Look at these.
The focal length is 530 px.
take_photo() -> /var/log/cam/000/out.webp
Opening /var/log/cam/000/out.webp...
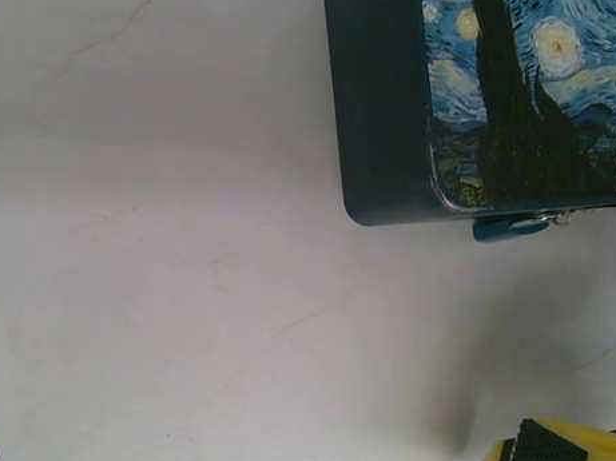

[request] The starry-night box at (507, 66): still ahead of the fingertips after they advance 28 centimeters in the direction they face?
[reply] no
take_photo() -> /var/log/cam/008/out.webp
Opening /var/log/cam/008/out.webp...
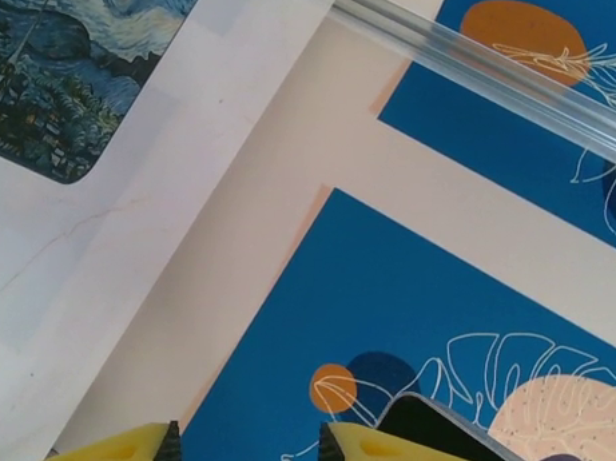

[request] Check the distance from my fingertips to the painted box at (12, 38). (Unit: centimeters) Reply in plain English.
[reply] Distance from the fingertips to the painted box at (12, 38): 11.9 centimeters.
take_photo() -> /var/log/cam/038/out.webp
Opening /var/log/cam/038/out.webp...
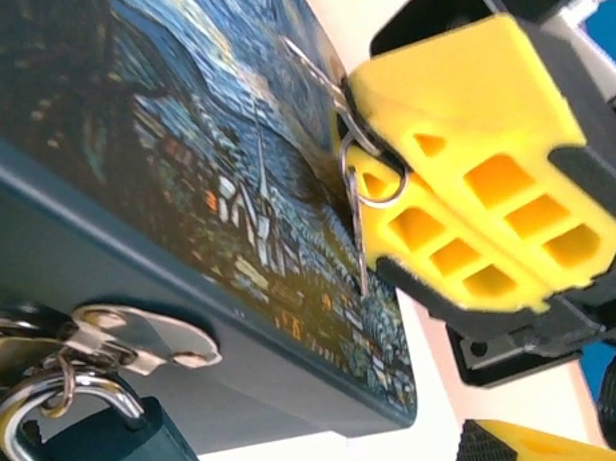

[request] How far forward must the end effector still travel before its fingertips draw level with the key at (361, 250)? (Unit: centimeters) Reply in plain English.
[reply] To be level with the key at (361, 250), the gripper must still advance 3.1 centimeters.
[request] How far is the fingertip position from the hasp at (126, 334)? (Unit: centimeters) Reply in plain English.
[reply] Distance from the fingertips to the hasp at (126, 334): 4.1 centimeters.
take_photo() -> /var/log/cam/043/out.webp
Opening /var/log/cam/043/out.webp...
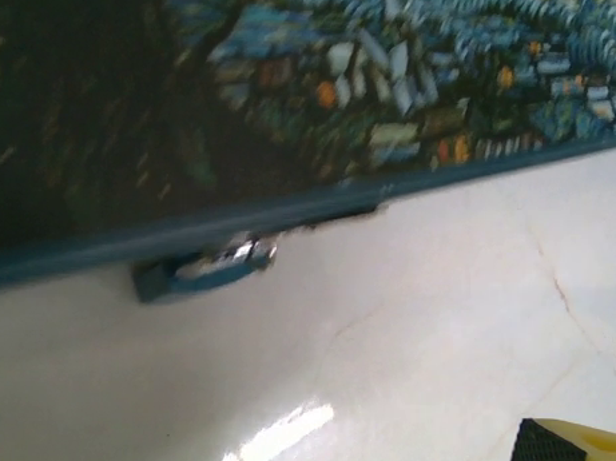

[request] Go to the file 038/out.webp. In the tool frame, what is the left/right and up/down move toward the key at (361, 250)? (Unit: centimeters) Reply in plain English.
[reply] The planar move that aligns the end effector with the key at (361, 250) is 2.4 centimeters to the right and 2.4 centimeters up.
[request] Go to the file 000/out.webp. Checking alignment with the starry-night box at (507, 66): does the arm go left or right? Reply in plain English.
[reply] Relative to the end effector, the starry-night box at (507, 66) falls on the right.
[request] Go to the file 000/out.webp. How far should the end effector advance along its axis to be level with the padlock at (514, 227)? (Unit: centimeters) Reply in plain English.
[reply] For the fingertips to be even with the padlock at (514, 227), the arm must advance 16.7 centimeters.
